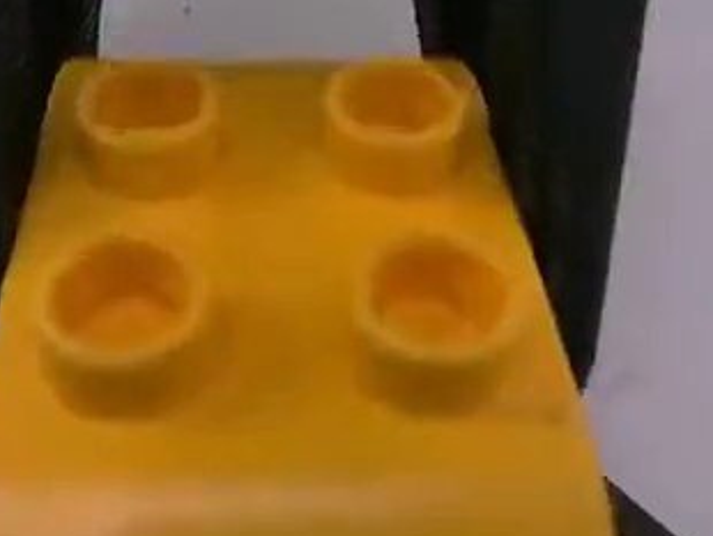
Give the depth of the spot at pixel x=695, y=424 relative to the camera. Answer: About 12.2 cm
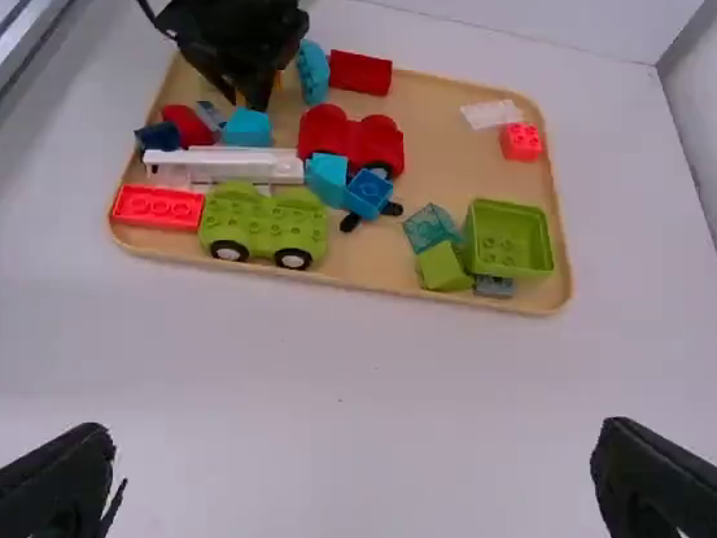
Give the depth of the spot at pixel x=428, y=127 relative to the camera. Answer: About 51.0 cm
